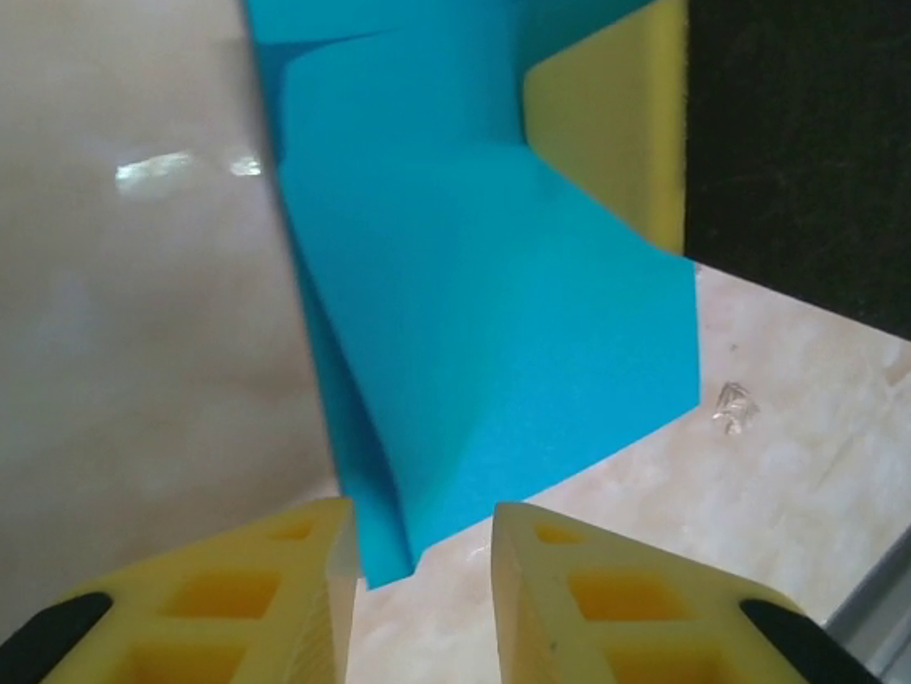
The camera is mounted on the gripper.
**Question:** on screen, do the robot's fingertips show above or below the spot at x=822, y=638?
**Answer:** above

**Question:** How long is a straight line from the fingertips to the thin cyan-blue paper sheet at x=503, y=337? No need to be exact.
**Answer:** 4 centimetres

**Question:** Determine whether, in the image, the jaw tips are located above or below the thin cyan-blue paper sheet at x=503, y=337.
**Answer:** below

